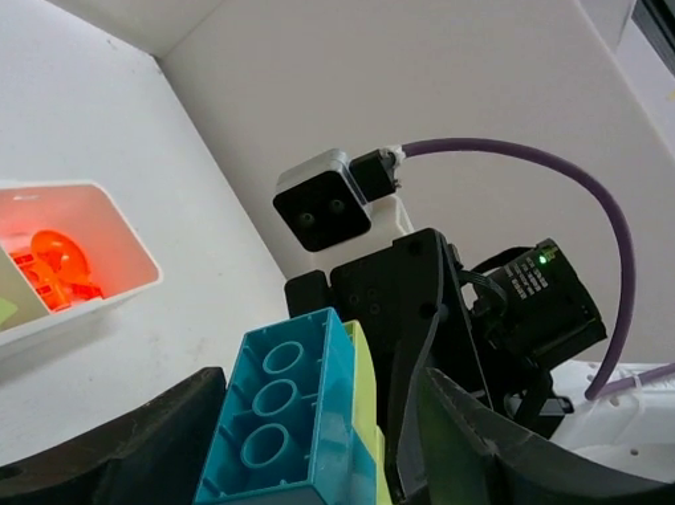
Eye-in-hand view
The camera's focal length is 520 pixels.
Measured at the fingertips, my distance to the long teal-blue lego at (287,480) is 3.6 centimetres.
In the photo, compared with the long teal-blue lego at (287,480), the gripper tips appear higher.
